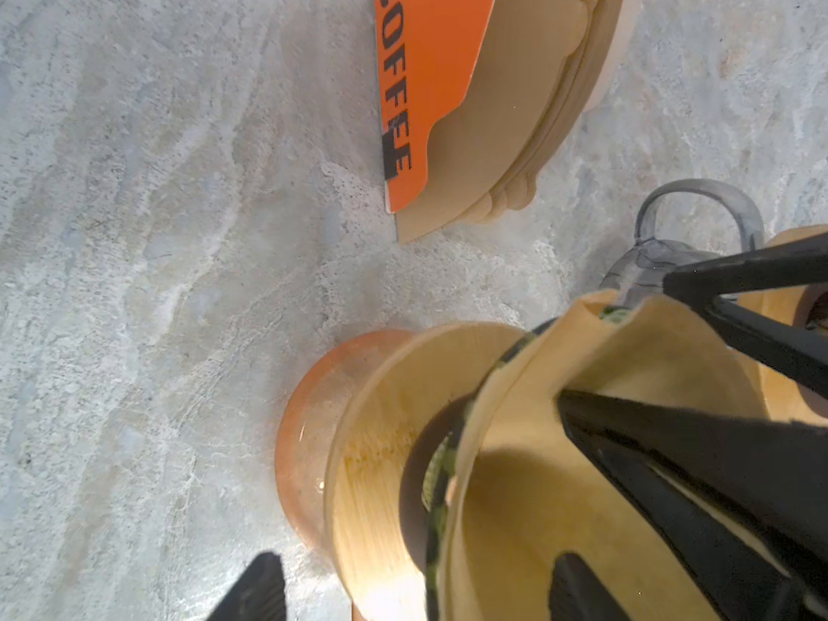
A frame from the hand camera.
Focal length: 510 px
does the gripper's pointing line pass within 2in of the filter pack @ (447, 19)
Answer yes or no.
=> No.
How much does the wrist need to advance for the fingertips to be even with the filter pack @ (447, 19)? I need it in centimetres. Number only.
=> 15.4
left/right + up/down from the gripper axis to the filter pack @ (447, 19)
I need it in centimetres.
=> 1.2 to the right, then 8.6 up
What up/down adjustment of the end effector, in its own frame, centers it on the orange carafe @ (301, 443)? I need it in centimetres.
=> 7.8 down
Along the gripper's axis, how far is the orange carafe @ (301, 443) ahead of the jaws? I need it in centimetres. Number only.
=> 11.9
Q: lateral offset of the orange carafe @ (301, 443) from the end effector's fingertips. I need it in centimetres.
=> 5.4 to the left
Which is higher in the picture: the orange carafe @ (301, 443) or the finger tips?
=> The orange carafe @ (301, 443).
